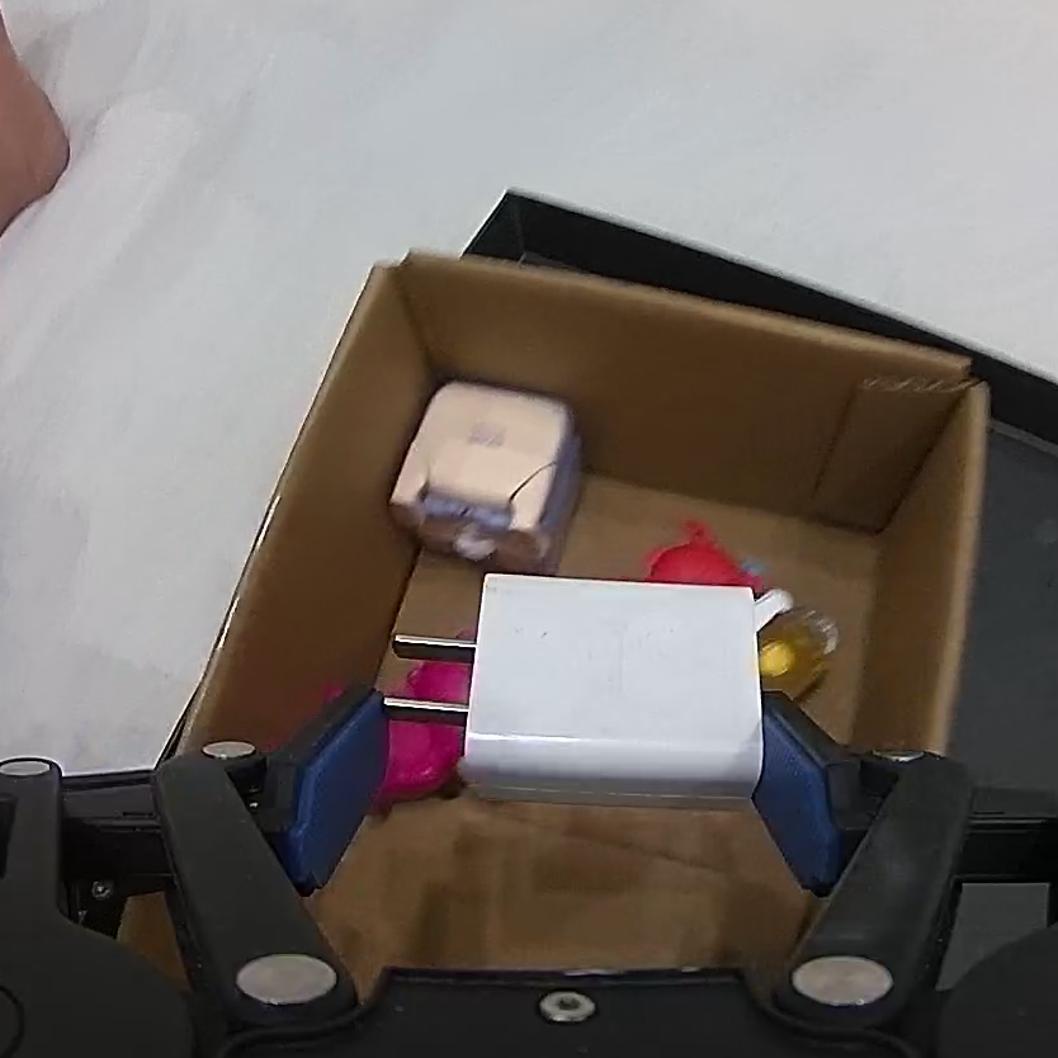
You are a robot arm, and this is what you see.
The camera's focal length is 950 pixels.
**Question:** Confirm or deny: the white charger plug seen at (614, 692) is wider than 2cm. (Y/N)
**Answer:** Y.

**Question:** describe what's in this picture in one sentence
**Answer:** A gripper with blue pads holds a white two-prong charger over an open brown cardboard box with a beige blocky item and some pink, red and yellow things inside, on a white surface next to something black.

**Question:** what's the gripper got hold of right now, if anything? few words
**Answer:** a white charger plug

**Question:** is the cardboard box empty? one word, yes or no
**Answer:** no

